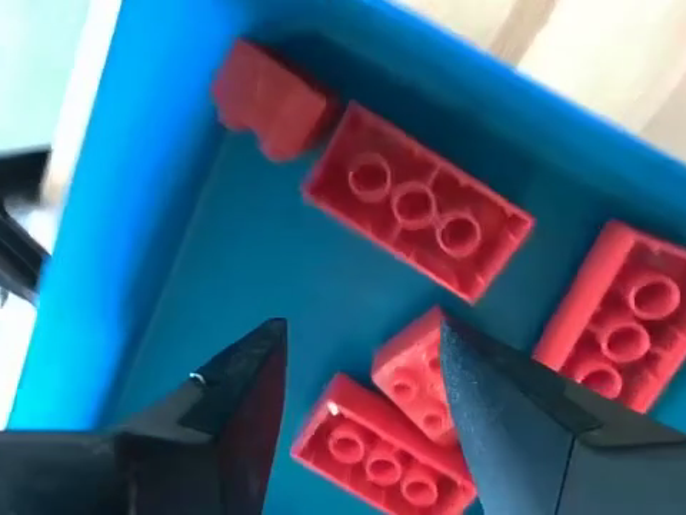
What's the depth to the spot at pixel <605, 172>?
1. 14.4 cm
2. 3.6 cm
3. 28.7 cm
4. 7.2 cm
1
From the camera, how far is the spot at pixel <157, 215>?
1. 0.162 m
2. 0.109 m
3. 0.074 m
1
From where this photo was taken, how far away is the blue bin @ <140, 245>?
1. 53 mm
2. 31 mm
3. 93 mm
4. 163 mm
4
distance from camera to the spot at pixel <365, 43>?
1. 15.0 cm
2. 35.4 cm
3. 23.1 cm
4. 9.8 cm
1
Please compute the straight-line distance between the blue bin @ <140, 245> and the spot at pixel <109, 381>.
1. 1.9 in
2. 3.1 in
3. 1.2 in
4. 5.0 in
2
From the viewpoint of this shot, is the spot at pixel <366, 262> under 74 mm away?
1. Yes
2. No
2
